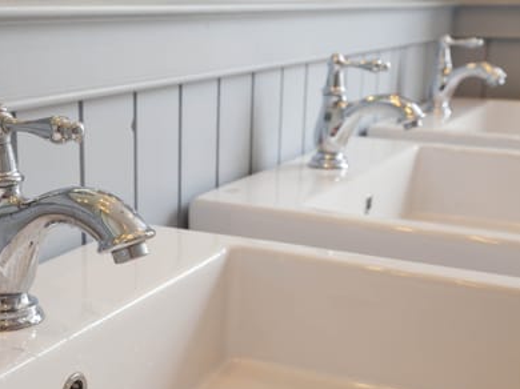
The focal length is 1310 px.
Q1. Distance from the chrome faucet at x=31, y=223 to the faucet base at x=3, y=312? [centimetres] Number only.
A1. 6.9

